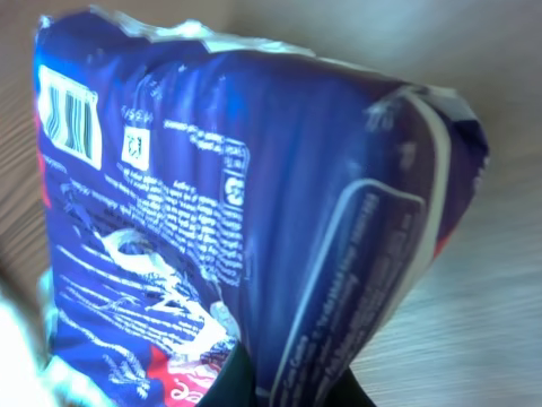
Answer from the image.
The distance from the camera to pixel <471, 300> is 22 cm.
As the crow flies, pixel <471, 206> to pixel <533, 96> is 6 cm.
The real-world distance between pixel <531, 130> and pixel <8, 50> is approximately 35 cm.
